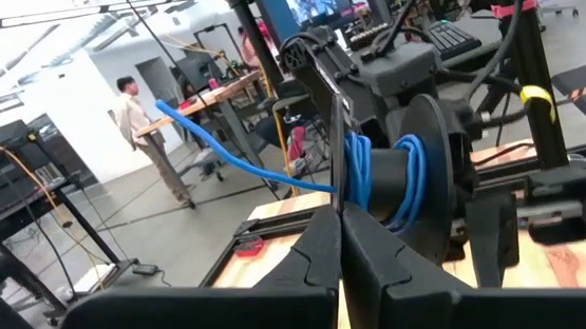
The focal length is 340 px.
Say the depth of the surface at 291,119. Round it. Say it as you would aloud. one hundred sixteen centimetres
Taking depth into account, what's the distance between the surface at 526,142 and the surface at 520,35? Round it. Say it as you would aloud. thirty-one centimetres
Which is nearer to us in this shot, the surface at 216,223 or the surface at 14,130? the surface at 14,130
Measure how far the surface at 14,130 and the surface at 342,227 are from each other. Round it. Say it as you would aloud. two hundred eighty-eight centimetres
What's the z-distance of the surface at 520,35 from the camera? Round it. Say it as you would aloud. forty-seven centimetres
